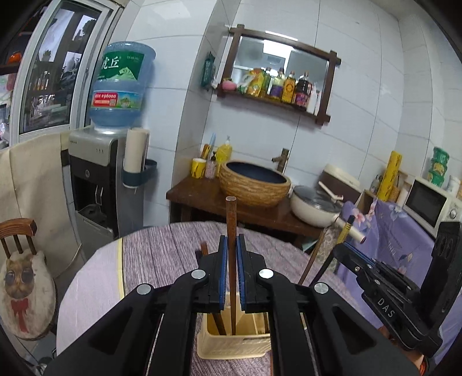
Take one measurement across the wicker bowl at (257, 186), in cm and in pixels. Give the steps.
Real span ≈ 33.8 cm
Edges: (219, 174), (285, 195)
Span in pixels = √((285 - 219)² + (195 - 174)²) = 69 px
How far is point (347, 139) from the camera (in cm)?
100.3
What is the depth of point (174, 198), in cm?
79.8
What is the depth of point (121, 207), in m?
0.69
